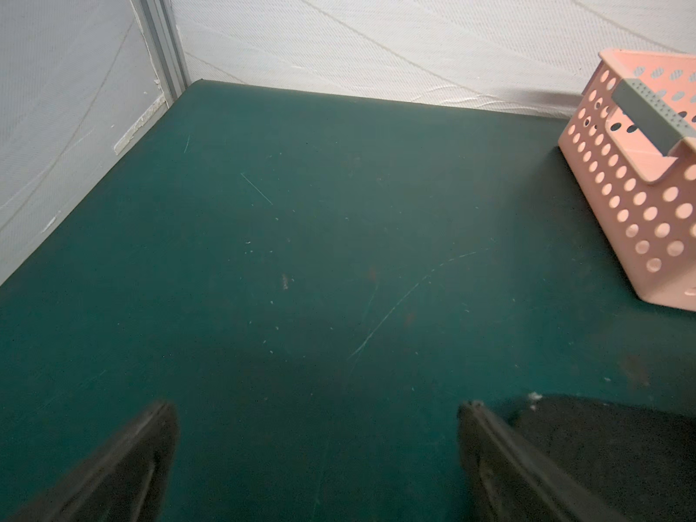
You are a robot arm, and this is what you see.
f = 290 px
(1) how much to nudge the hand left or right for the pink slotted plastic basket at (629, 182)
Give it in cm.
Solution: 22.4 cm to the right or so.
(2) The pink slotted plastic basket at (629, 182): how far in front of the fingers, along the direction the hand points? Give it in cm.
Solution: 14.5 cm from the fingertips.
